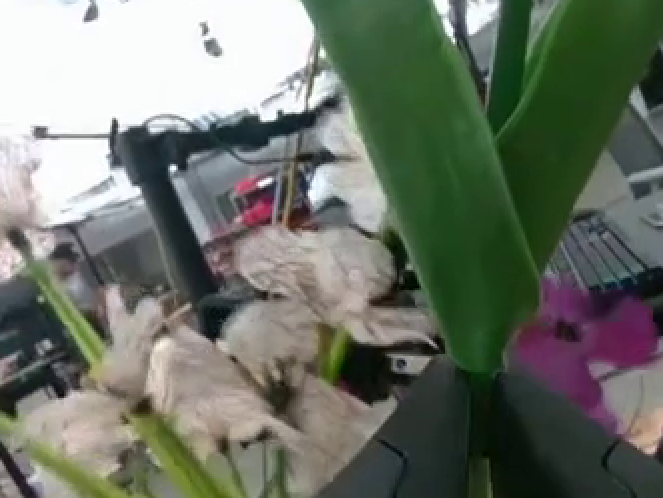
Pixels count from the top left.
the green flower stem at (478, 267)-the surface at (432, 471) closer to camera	surface at (432, 471)
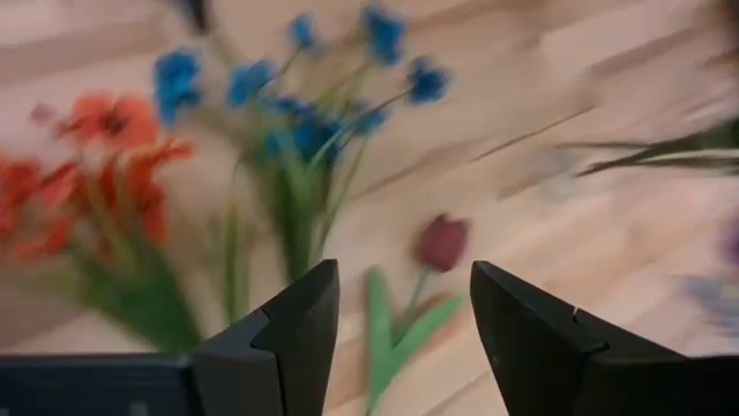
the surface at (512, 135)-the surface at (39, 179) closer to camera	surface at (39, 179)
